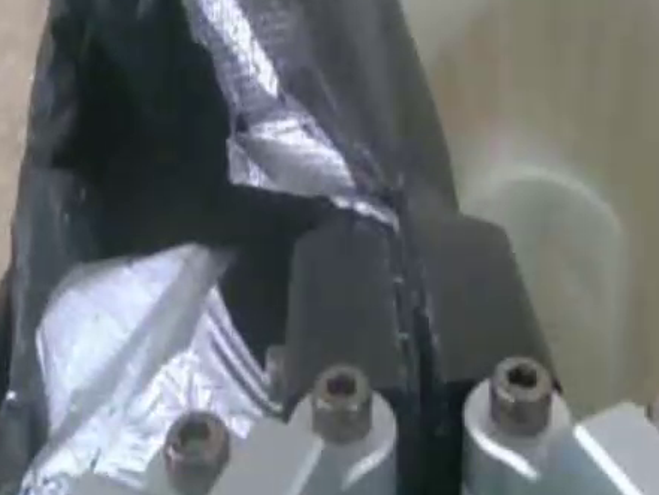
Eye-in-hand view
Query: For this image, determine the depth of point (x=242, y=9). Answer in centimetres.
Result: 13.2
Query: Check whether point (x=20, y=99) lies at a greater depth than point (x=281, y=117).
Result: yes
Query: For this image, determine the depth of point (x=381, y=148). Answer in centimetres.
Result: 13.3
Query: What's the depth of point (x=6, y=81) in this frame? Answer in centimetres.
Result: 61.9
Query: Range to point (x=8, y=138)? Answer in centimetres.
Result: 60.6
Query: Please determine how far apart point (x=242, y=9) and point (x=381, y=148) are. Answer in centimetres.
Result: 3.2
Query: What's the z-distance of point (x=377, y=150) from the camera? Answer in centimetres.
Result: 13.2
